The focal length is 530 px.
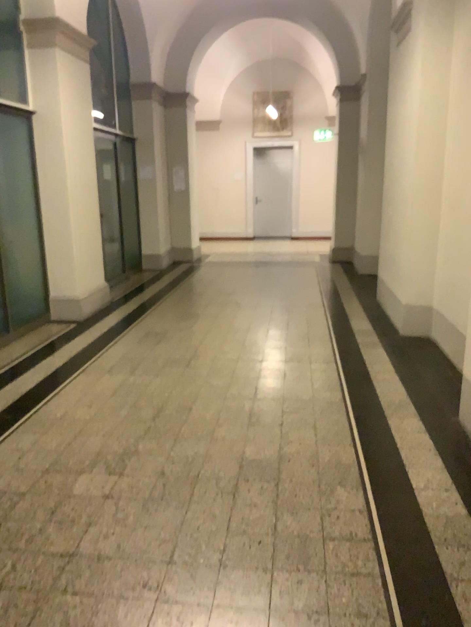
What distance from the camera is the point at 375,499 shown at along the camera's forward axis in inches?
95.0

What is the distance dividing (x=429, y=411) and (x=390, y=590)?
1599mm

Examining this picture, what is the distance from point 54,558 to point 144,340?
291cm

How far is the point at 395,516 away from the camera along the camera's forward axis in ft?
7.51

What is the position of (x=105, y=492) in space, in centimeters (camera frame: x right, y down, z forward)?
(-62, 89, 252)

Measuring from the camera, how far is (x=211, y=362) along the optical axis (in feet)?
14.1

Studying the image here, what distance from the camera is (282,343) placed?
475 cm

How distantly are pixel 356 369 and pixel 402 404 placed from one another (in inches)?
26.8

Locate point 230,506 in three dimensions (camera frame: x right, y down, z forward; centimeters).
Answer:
(-2, 91, 239)

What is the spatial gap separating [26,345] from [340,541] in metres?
3.53

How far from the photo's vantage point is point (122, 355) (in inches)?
178

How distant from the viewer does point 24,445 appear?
2980mm

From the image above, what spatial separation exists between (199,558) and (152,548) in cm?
20

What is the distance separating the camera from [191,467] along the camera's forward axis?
273 cm

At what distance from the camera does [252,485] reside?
2.57 meters

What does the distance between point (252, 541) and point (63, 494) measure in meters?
0.96

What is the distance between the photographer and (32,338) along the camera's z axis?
4.91 meters

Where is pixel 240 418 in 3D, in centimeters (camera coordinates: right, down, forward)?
(4, 70, 329)
